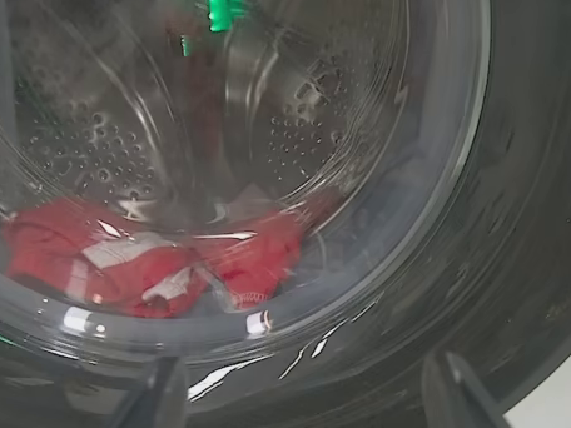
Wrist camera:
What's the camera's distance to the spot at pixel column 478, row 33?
Around 27.6 cm.
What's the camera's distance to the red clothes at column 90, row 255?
Around 35.9 cm.
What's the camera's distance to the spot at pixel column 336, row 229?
Around 35.0 cm.
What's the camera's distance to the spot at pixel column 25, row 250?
Around 34.7 cm.
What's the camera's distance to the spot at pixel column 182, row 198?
Around 37.0 cm.
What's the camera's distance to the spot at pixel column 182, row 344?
Around 34.3 cm.
